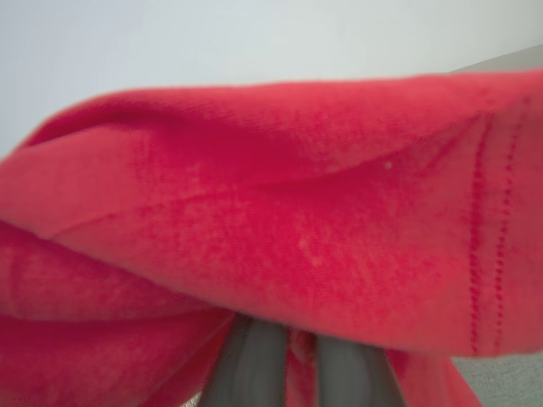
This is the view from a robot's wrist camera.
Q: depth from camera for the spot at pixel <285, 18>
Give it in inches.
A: It's 20.4 inches away.
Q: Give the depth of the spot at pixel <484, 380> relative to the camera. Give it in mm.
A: The spot at pixel <484, 380> sits about 186 millimeters away.
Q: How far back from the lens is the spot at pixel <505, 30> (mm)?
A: About 590 millimeters.
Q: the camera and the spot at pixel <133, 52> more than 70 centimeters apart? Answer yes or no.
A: no
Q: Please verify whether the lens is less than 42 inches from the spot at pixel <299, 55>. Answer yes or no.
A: yes
